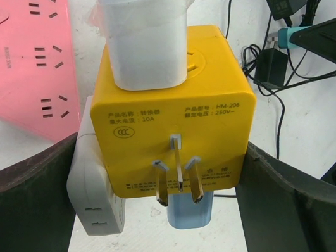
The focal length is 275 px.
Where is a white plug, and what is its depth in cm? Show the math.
Location: (140, 17)
Edge pixels: (100, 25), (186, 12)
Apparent size = √((186 − 100)² + (25 − 12)²) = 87 px
Actual size ≈ 2.5 cm
Depth = focal length × actual size / apparent size = 275 × 2.5 / 87 = 7.9 cm
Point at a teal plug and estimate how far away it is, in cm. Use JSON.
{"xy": [283, 38], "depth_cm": 36.4}
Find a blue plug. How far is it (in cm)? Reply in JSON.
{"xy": [188, 212], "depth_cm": 14.7}
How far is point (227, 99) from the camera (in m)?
0.093
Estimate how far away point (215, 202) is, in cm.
35.5
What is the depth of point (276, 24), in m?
0.405
